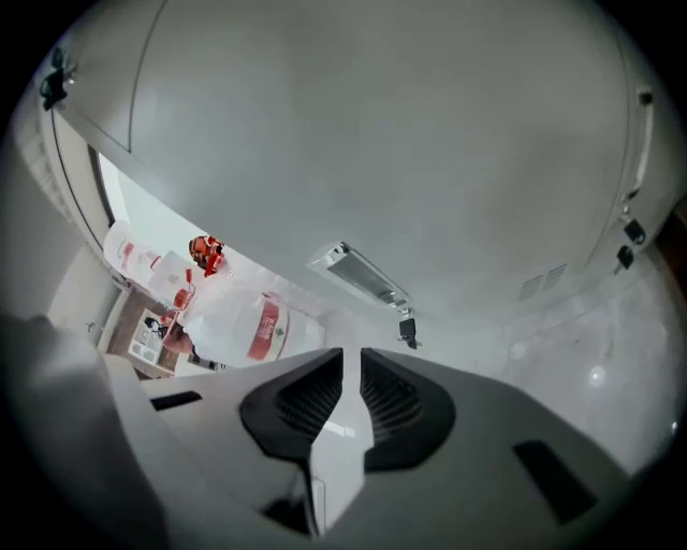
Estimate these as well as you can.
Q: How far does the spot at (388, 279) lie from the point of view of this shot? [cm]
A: about 15.2 cm
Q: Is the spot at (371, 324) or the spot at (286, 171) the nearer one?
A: the spot at (286, 171)
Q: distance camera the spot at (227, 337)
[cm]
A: about 38.4 cm
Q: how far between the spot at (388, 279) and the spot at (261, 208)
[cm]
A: about 12.2 cm
